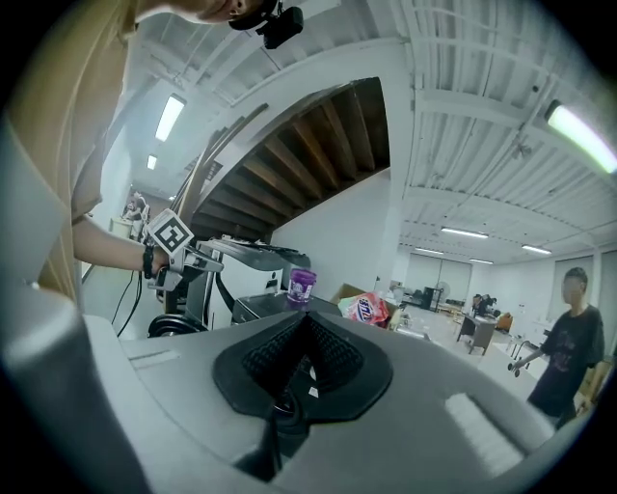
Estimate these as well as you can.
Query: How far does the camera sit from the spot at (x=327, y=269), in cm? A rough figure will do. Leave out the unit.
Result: 194
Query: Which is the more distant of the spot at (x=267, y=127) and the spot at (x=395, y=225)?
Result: spot at (x=395, y=225)
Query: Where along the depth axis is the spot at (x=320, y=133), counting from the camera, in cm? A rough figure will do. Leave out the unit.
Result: 117
